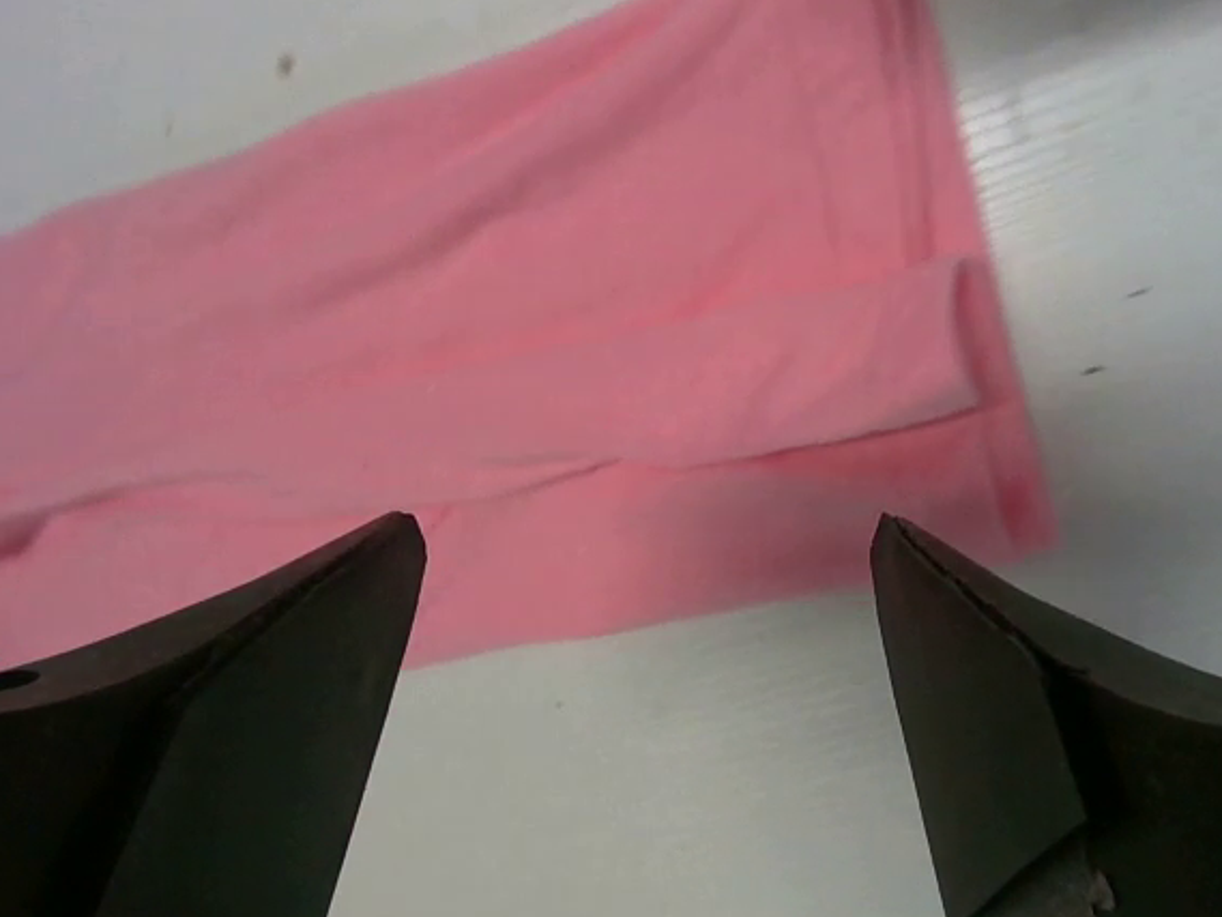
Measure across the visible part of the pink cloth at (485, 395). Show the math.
Actual span: about 18.1 cm
Edge pixels: (428, 82), (531, 640)
Span in pixels = sqrt((531 - 428)^2 + (640 - 82)^2) = 567 px
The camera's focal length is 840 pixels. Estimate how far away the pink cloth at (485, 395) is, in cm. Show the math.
Distance from the camera = focal length * actual span / span in pixels = 840 * 18.1 / 567 = 26.8 cm
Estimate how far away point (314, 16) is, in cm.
26.7
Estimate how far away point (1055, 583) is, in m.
0.23
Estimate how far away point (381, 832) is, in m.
0.32
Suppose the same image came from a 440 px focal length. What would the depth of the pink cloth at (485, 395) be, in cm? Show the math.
Distance from the camera = focal length * actual span / span in pixels = 440 * 18.1 / 567 = 14.0 cm
